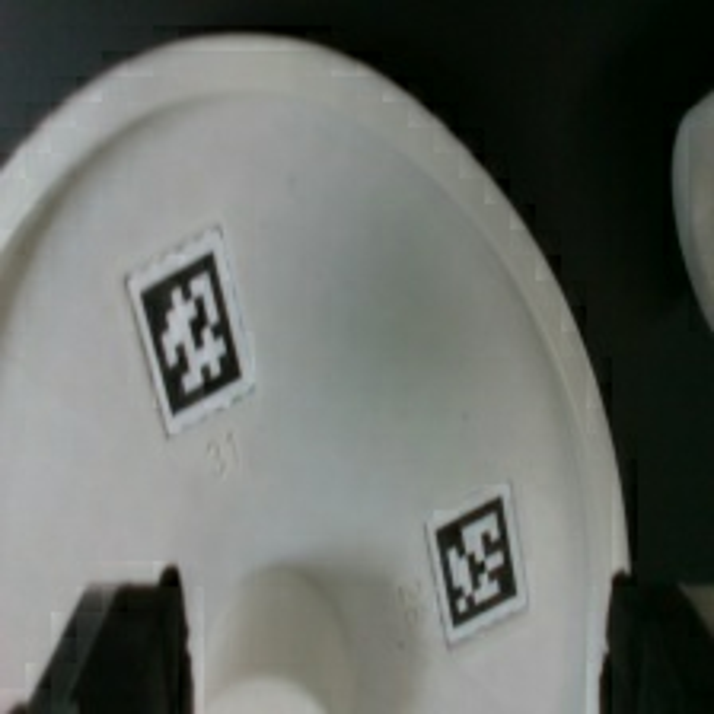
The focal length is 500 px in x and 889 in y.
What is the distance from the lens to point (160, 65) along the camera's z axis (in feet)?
0.370

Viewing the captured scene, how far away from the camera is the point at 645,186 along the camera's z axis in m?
0.135

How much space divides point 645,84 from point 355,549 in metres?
0.105

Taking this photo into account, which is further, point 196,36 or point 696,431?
point 696,431

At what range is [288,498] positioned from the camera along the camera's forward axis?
0.142 meters

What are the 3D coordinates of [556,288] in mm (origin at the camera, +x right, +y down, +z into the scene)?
(47, -9, 123)

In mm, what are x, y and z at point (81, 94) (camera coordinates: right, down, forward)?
(-64, -33, 115)

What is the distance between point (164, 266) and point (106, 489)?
0.136ft

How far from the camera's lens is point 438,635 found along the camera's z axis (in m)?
0.152

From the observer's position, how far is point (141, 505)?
0.141 metres

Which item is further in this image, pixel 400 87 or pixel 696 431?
pixel 696 431

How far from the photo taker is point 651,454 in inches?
5.92

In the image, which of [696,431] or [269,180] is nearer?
[269,180]

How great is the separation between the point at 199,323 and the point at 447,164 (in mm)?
67

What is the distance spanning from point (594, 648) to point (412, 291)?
0.080 meters

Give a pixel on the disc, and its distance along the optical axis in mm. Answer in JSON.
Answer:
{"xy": [320, 288], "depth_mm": 129}

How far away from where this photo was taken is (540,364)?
0.134 meters

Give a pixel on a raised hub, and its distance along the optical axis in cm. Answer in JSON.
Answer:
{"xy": [304, 623], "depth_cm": 13.9}

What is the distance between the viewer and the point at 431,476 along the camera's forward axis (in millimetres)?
141
